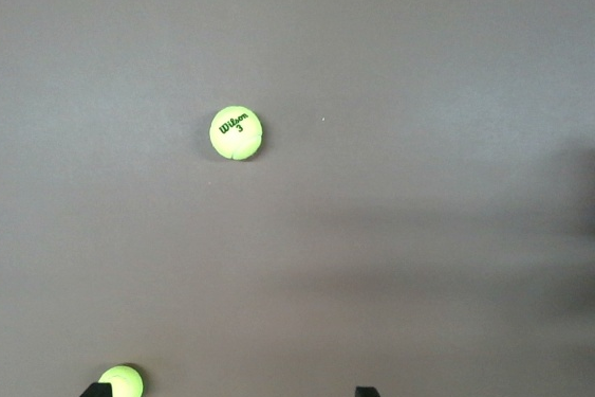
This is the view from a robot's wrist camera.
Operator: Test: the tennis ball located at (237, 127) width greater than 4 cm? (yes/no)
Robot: Yes
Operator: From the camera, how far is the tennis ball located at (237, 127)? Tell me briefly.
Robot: Looking through the camera, the tennis ball located at (237, 127) is about 513 mm away.
